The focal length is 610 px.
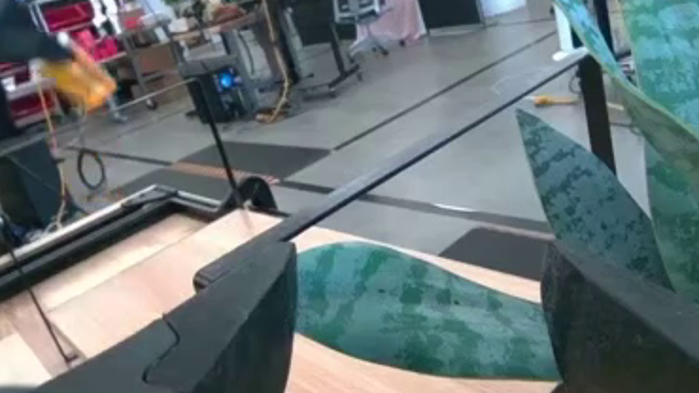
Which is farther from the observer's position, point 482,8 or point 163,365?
point 482,8

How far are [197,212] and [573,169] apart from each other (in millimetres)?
684

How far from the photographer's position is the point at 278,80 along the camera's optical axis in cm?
499.1

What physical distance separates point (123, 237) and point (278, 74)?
14.220 feet

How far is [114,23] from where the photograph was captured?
480.3cm

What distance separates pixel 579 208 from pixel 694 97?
0.048 meters

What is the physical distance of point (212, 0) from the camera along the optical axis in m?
4.979

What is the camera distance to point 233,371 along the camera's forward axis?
0.241 feet

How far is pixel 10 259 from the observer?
77.1 cm

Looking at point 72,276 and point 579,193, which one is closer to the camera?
point 579,193

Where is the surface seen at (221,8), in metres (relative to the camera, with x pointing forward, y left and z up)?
(4.875, 1.041, 1.542)

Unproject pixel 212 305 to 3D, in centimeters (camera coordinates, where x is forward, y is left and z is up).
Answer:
(7.9, 1.8, -1.4)

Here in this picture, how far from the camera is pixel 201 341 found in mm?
69

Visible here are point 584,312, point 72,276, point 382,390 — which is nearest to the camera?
point 584,312

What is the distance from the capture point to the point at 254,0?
15.970 feet

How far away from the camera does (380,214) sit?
9.011 feet

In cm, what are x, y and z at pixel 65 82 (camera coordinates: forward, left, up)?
(58.8, 27.7, 11.2)

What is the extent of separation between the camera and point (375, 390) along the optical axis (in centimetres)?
33.1

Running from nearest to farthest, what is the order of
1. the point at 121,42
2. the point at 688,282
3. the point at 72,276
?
the point at 688,282 < the point at 72,276 < the point at 121,42

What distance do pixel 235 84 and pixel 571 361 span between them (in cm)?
485.8

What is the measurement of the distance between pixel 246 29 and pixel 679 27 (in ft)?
16.570

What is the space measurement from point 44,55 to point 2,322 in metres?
0.299
